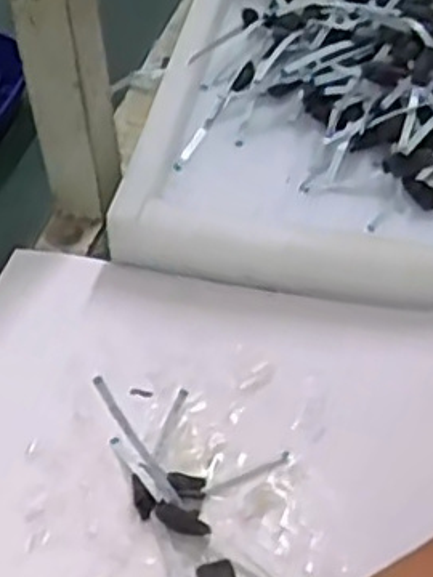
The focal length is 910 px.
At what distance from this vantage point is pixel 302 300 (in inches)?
23.41

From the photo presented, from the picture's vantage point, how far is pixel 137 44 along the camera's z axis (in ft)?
4.699

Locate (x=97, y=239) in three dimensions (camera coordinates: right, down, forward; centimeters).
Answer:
(-8.3, -3.3, 63.3)

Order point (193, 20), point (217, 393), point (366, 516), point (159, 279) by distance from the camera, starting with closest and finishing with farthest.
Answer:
point (366, 516)
point (217, 393)
point (159, 279)
point (193, 20)

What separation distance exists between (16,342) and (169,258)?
4.45 inches

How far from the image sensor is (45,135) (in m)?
0.606

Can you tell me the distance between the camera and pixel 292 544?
484 mm

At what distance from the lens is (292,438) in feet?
1.749

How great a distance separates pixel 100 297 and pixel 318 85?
0.696 ft

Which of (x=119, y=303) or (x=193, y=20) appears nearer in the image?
(x=119, y=303)

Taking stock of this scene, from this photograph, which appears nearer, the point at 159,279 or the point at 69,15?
the point at 69,15

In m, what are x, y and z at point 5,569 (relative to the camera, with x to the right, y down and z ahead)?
(-0.113, 0.151, 0.479)

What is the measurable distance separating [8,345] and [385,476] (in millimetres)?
247

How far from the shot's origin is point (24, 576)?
0.479 meters

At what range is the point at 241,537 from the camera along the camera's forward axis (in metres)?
0.491

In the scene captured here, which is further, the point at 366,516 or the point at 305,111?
the point at 305,111

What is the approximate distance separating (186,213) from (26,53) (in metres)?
0.137

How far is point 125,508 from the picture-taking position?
505mm

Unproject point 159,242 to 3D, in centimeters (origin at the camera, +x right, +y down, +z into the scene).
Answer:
(-3.7, -2.9, 59.6)

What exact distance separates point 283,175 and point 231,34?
0.149 m

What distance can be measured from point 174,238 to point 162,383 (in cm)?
9.6

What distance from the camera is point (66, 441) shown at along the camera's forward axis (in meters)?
0.531

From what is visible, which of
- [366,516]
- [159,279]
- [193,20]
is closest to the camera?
[366,516]
